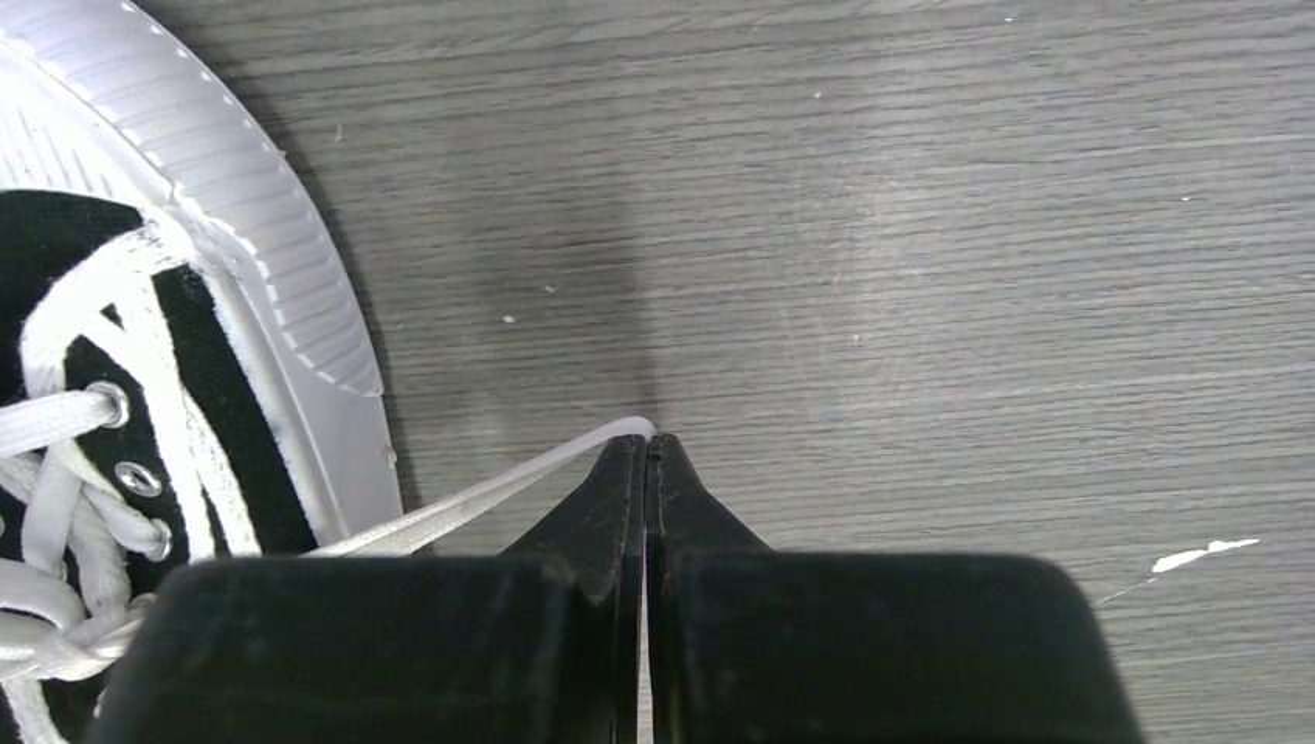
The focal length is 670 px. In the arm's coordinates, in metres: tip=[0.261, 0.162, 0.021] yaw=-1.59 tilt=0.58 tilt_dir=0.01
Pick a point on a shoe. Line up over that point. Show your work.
Shoe: pixel (217, 388)
Going straight down, the gripper lands at: (649, 429)
Gap right in the image ≈ -0.077 m
Gap up in the image ≈ 0.022 m
Image right, in the arm's axes = (cos(yaw), sin(yaw)) = (cos(-1.59), sin(-1.59)) = (-0.019, -1.000)
Image up, in the arm's axes = (-sin(yaw), cos(yaw)) = (1.000, -0.019)
Move = gap right × image right + gap up × image up = -0.077 × (-0.019, -1.000) + 0.022 × (1.000, -0.019) = (0.023, 0.077) m
New position = tip + move = (0.261, 0.162) + (0.023, 0.077) = (0.284, 0.239) m
Length of the move = √(0.023² + 0.077²) = 0.080 m
Lined up to begin with (within 0.02 m)? 0.080 ≥ 0.02, so no
